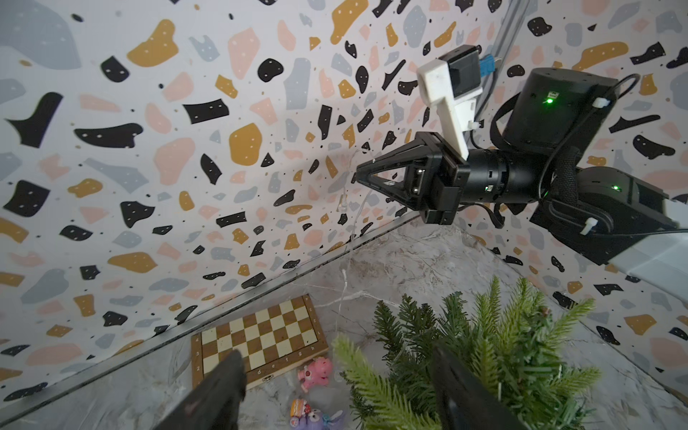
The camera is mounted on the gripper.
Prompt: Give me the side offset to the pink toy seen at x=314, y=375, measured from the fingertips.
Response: Taken left-right from the claw, the pink toy seen at x=314, y=375 is located 47 mm to the left.

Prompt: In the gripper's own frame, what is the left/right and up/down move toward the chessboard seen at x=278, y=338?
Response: To line the gripper up with the chessboard seen at x=278, y=338 in its own frame, it should move 121 mm to the left and 312 mm down.

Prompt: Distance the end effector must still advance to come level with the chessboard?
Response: In the gripper's forward direction, the gap from the tips to the chessboard measures 266 mm.

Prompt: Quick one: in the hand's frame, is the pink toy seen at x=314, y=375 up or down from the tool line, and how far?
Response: In the gripper's own frame, the pink toy seen at x=314, y=375's up/down displacement from the approach line is 340 mm down.

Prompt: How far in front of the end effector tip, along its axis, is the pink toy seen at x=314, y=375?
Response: The along-axis distance from the fingertips to the pink toy seen at x=314, y=375 works out to 213 mm.

